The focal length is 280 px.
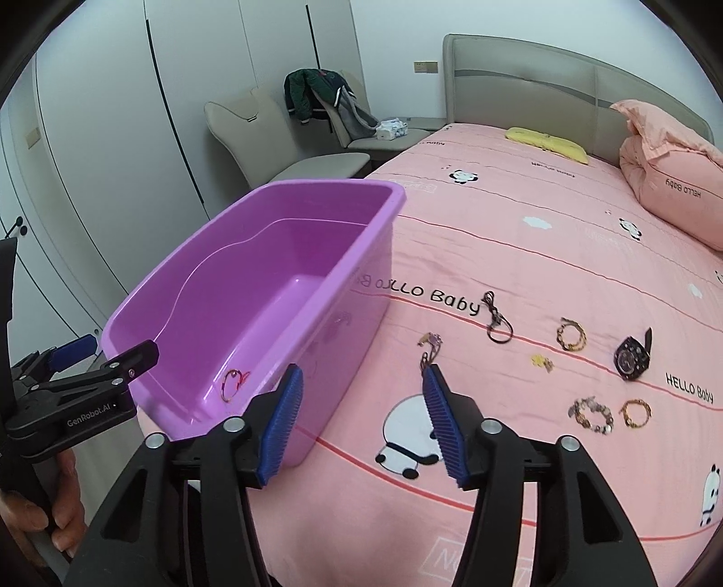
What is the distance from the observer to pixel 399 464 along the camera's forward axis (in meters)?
0.268

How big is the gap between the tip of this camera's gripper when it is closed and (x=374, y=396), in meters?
0.214

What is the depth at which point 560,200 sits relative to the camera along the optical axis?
0.642 meters

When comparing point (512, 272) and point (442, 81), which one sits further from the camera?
point (442, 81)

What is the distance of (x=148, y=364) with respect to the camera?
0.139 meters

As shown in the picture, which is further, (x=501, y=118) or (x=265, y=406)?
(x=501, y=118)

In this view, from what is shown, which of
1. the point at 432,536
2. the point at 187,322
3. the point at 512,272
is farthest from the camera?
the point at 512,272

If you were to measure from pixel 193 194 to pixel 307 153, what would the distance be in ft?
2.484

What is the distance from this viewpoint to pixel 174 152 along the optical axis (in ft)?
2.632

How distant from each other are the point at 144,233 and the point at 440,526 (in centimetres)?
125.9

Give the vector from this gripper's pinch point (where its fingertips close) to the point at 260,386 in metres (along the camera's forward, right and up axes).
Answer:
(0.021, -0.062, -0.009)

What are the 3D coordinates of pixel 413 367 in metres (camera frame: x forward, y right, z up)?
(0.352, 0.065, -0.078)

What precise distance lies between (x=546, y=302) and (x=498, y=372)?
6.97 inches

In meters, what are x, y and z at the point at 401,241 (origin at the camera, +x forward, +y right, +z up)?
(0.546, 0.077, 0.134)

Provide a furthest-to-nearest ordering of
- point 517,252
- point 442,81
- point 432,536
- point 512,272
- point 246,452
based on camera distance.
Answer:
point 442,81 → point 517,252 → point 512,272 → point 432,536 → point 246,452

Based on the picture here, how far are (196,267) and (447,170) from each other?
0.806 metres

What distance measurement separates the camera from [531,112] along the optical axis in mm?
1050

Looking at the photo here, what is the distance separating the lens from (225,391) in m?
0.356

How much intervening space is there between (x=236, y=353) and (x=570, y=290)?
1.935 ft

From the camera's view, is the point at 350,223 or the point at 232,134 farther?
the point at 232,134

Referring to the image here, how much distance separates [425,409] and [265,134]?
1.227 metres

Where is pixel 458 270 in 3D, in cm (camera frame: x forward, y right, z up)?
(46.8, 16.7, 6.6)

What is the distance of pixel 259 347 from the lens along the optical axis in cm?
40.4

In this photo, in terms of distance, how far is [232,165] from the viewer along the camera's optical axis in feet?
3.504

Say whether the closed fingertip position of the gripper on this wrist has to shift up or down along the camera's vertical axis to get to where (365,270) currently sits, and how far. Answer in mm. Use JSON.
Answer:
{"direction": "up", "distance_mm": 74}

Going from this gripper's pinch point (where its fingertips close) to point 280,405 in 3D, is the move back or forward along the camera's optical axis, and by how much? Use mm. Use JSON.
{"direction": "back", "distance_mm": 40}

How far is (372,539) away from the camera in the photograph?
211mm
